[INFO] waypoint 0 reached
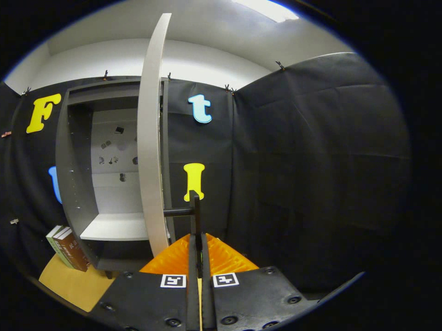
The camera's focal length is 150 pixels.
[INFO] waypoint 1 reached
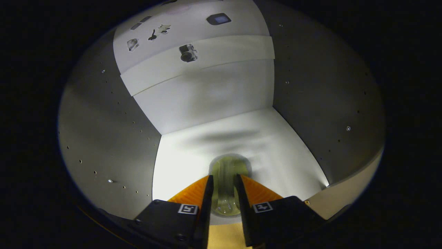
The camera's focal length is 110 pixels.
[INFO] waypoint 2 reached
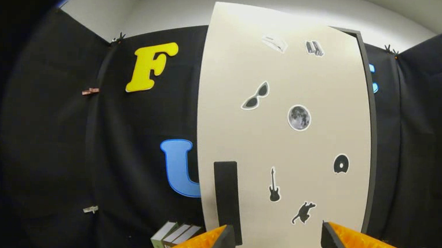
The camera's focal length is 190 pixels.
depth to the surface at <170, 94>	956mm.
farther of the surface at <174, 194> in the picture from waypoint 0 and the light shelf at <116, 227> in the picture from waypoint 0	The surface at <174, 194> in the picture from waypoint 0.
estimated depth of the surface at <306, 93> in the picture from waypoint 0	654mm.
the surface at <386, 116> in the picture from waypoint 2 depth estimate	860mm.
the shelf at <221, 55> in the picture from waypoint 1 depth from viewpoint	182mm.
